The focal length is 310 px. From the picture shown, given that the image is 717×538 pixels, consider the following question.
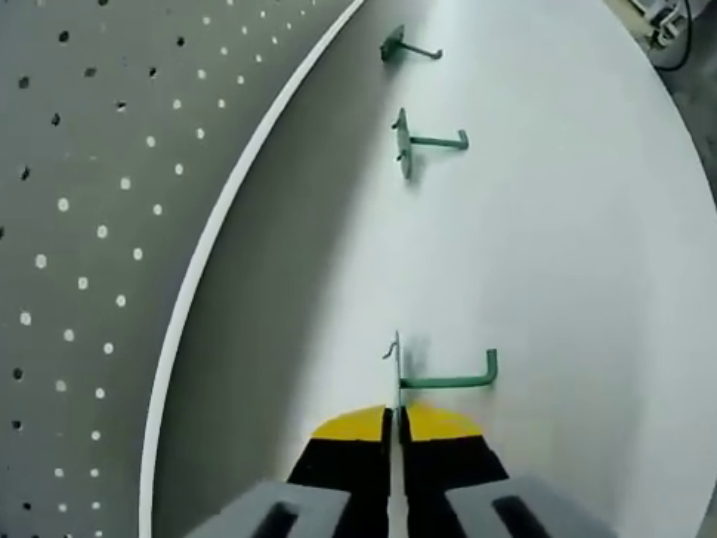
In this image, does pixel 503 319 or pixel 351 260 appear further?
pixel 351 260

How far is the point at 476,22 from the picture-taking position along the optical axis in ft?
0.733

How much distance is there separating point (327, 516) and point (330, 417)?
0.286ft

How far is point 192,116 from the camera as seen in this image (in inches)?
5.72

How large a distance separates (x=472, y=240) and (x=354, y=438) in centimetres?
10.9

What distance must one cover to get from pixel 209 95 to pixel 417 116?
0.441ft

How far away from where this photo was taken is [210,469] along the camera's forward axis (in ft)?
0.442

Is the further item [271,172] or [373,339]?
[271,172]

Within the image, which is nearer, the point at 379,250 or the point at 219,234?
the point at 379,250

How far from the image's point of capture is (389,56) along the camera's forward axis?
0.216 meters

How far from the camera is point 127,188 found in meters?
0.119

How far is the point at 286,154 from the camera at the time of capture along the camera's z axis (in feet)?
0.653

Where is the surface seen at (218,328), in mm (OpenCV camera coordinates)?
(-80, 34, 164)

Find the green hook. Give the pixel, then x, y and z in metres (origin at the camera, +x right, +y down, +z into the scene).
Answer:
(450, 382), at (0.039, 0.049, 0.125)

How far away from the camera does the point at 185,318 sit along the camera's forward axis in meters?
0.171

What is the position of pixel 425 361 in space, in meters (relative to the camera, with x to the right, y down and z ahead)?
(0.029, 0.042, 0.134)

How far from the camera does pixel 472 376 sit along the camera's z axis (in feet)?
0.413
